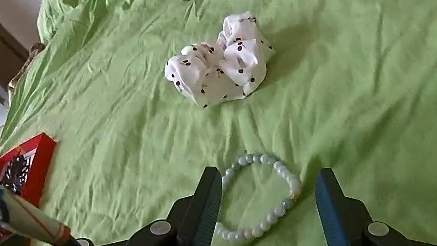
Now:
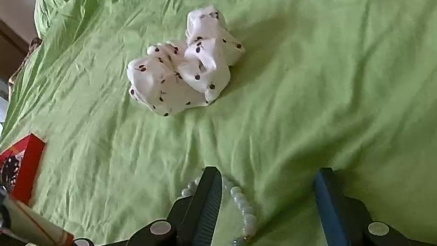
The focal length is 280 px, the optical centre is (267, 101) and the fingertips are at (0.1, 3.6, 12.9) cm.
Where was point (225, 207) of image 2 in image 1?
[267, 179]
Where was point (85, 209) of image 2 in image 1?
[112, 199]
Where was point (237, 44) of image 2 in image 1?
[269, 45]
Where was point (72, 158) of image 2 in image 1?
[94, 153]
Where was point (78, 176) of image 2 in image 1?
[104, 168]
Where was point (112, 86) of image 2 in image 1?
[135, 85]
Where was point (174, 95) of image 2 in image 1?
[214, 88]
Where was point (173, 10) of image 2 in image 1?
[196, 17]
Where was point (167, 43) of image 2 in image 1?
[202, 44]
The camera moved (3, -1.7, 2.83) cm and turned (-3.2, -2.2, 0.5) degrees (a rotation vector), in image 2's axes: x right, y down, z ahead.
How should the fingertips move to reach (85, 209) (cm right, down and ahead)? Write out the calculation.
Match in image 1: (112, 199)
Lens distortion: too large to triangulate
Estimated depth: about 19.2 cm
Right of the camera: about -15.8 cm
Down from the camera: about 9.3 cm
Offset = (right, down, depth) - fingertips = (-15.8, 9.3, 19.2) - (0.1, 3.6, 12.9) = (-15.9, 5.7, 6.3) cm
Is that point where the fingertips would close? no
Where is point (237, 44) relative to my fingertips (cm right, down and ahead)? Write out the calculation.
Match in image 1: (269, 45)
Lens distortion: small
Corrected for the turn = (269, 45) rotated by (3.2, 2.2, -0.5) degrees = (279, 28)
Parallax in x = 279 - 237 = 42 px
Pixels from centre = 279 - 267 = 12 px
Depth = (focal length * move right - pixels from centre * move ahead) / parallax = (280 * 3 - 12 * 2.83) / 42 = (840 - 33.96) / 42 = 806.04 / 42 = 19.2 cm
Right of the camera = (x - centre x) * depth / focal length = (237 - 267) * 19.2 / 280 = -2.1 cm
Down from the camera = (y - centre y) * depth / focal length = (44 - 101) * 19.2 / 280 = -3.9 cm
Offset = (right, down, depth) - fingertips = (-2.1, -3.9, 19.2) - (0.1, 3.6, 12.9) = (-2.2, -7.5, 6.3) cm
Is that point where the fingertips would close? no
